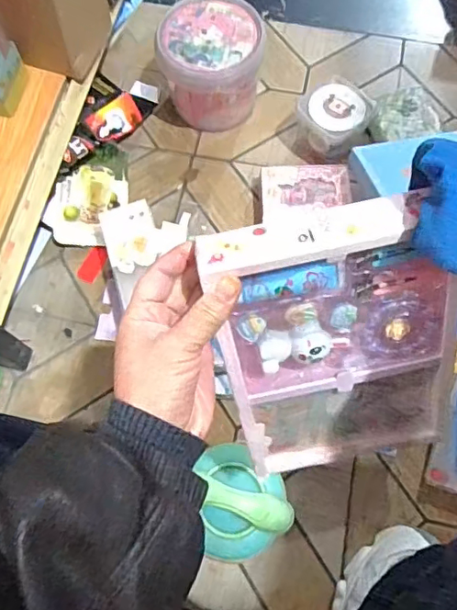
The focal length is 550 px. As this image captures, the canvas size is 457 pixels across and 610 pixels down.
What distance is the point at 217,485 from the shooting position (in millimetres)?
559

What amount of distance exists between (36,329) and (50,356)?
44mm

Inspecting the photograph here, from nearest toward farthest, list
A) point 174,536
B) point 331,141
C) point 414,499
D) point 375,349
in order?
point 174,536
point 375,349
point 414,499
point 331,141

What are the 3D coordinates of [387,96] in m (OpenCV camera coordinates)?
(0.241, -0.315, 0.811)

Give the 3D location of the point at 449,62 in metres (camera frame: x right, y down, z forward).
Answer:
(0.360, -0.396, 0.872)

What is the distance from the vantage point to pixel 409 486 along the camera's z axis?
2.200ft

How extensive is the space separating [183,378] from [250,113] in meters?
0.618

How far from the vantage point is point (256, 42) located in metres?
0.731

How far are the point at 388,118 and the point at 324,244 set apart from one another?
1.818ft

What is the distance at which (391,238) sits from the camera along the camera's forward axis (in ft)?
1.082

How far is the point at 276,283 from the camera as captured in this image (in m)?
0.353

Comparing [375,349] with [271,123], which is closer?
[375,349]

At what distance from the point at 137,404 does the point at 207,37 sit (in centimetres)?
60.0

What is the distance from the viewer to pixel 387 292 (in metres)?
0.371

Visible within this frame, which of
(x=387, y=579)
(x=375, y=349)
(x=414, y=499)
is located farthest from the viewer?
(x=414, y=499)

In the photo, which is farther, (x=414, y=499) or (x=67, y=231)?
(x=67, y=231)

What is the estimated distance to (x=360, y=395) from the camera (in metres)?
0.448

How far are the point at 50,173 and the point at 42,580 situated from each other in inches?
21.57

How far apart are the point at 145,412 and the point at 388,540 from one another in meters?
0.437

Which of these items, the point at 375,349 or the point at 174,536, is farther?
the point at 375,349

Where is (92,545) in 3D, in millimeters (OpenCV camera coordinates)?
(-66, 117, 272)

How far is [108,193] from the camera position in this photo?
2.616 ft

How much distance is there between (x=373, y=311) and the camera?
0.383 metres
